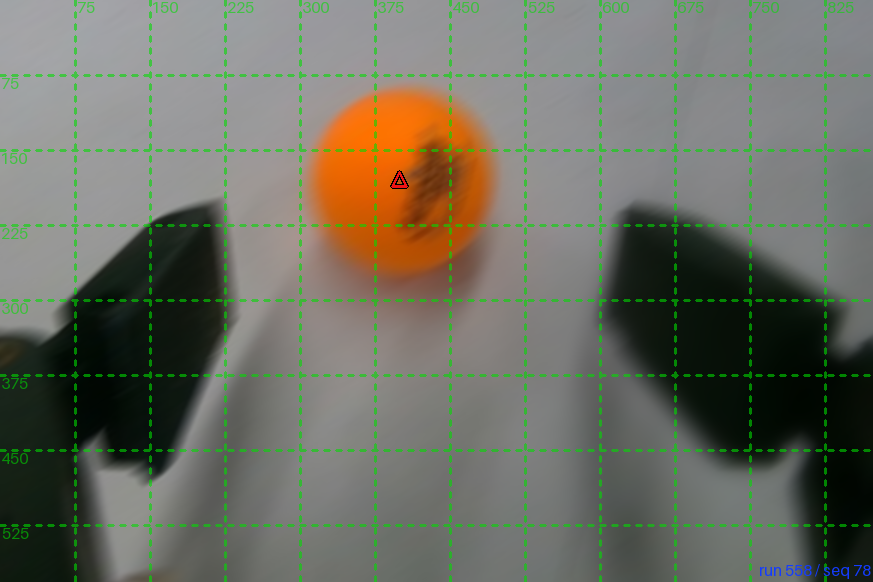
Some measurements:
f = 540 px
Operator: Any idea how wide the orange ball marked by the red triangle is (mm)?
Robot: 36 millimeters
